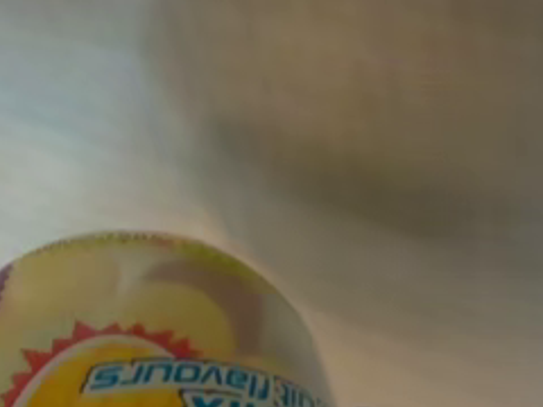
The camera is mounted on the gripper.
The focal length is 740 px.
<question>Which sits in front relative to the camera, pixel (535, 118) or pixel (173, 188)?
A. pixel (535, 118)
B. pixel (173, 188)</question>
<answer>A</answer>
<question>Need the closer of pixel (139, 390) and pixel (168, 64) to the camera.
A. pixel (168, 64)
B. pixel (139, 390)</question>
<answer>B</answer>
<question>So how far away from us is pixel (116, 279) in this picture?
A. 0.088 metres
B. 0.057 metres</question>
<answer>A</answer>
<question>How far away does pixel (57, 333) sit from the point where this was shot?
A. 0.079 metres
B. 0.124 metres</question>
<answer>A</answer>
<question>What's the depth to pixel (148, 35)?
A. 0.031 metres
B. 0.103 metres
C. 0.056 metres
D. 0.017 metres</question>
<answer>B</answer>
